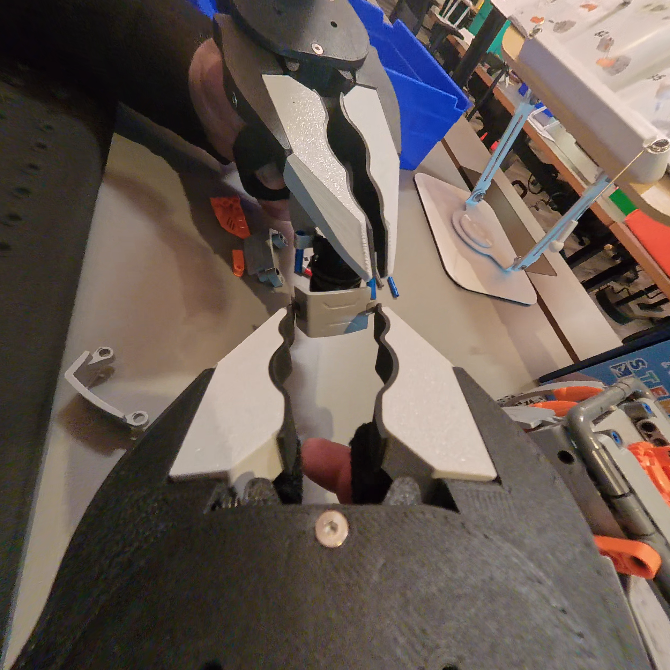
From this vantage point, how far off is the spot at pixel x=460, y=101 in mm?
Approximately 368 millimetres
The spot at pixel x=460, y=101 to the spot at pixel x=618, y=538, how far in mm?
Approximately 468 millimetres
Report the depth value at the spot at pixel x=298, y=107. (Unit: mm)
Approximately 130 millimetres
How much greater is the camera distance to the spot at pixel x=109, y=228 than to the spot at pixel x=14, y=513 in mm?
Approximately 85 millimetres
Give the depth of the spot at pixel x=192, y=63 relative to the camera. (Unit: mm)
Approximately 176 millimetres
